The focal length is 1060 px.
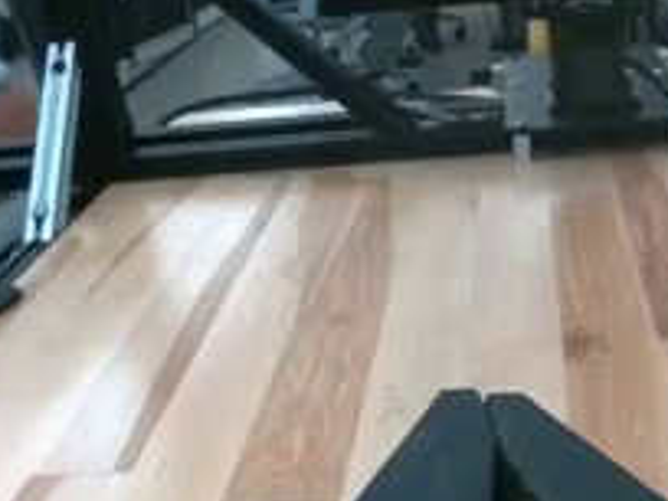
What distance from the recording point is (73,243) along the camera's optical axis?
0.691 m

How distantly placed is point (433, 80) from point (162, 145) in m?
0.212

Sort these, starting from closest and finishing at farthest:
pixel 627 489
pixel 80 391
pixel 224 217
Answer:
pixel 627 489, pixel 80 391, pixel 224 217

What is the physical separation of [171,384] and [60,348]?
0.279ft

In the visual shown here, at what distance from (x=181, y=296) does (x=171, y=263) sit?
4.8cm

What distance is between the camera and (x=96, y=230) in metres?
0.713

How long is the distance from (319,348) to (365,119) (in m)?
0.298

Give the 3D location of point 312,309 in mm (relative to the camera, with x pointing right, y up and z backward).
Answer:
(-11, -31, -555)

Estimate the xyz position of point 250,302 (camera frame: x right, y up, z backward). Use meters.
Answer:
(-0.044, -0.028, -0.574)

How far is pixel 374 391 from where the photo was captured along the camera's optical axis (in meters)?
0.471

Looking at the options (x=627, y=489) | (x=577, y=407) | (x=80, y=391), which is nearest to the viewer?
(x=627, y=489)

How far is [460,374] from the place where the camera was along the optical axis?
473mm

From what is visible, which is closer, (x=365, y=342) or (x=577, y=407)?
(x=577, y=407)

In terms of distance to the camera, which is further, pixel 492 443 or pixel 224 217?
pixel 224 217

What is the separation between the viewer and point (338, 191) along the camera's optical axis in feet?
2.354

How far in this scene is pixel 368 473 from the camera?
413 mm

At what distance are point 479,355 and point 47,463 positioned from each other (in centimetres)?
19.5

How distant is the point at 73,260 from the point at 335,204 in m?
0.169

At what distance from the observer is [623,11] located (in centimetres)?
70.3

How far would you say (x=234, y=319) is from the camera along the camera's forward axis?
559 millimetres

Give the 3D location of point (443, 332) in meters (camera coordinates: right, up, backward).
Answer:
(0.053, -0.039, -0.512)

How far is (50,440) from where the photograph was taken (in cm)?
46.7

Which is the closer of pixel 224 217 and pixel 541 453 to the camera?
pixel 541 453
